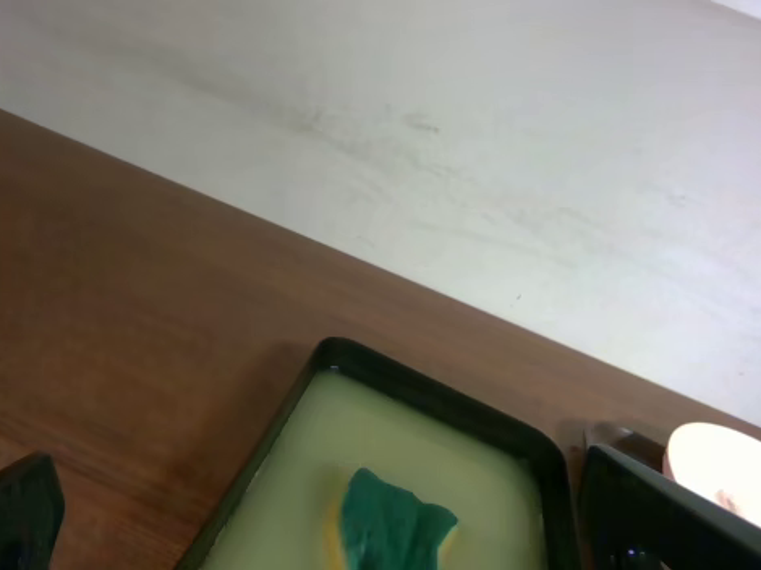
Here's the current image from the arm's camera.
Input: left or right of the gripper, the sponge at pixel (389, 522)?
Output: right
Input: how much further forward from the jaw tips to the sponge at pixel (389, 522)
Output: 5.6 inches
